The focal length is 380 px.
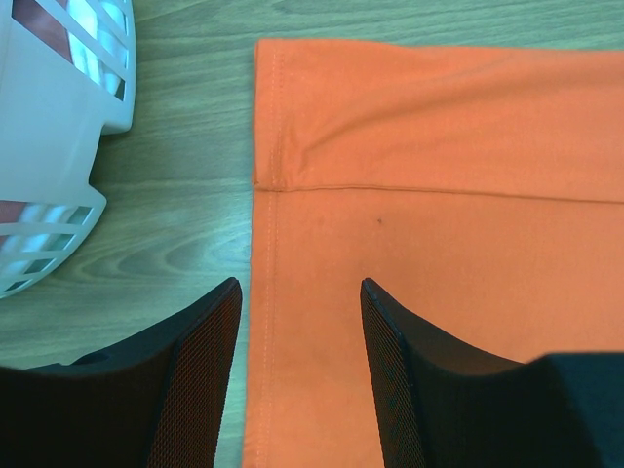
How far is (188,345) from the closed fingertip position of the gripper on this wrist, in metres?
0.065

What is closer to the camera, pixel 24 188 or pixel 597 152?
pixel 24 188

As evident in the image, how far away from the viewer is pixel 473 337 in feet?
0.858

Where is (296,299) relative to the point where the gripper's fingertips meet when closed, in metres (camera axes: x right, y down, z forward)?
(-0.006, 0.024, 0.118)

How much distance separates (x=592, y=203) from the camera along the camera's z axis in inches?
10.13

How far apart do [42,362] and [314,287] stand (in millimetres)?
208

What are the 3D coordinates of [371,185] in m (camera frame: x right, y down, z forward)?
(0.039, -0.036, 0.260)

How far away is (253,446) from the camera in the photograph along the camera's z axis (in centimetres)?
26.9

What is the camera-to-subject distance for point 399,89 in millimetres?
257

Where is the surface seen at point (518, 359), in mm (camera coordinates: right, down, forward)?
(140, 83, 260)

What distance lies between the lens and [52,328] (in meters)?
0.277

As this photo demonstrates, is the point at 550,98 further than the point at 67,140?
Yes

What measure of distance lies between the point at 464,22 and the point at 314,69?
11.0cm

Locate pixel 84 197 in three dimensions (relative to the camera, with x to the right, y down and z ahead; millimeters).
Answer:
(-140, -25, 229)

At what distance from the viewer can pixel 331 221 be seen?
10.45 inches

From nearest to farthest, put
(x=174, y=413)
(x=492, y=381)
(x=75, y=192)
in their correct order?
(x=492, y=381)
(x=174, y=413)
(x=75, y=192)

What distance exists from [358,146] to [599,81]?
167 mm

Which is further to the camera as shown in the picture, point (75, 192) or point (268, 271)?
point (268, 271)

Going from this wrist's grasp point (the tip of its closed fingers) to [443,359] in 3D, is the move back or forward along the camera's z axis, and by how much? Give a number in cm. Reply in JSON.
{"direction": "back", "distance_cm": 7.7}

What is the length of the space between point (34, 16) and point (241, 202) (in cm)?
14.5

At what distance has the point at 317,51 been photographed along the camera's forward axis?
0.847 ft

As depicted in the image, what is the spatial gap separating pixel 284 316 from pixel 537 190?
194mm

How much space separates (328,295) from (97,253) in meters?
0.170

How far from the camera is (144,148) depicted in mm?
272

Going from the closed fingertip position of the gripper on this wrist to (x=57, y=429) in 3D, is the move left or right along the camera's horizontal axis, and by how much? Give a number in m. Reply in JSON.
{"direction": "left", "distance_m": 0.027}

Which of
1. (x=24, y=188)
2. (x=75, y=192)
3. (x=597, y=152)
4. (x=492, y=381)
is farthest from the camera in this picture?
(x=597, y=152)

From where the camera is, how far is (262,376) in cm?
26.9
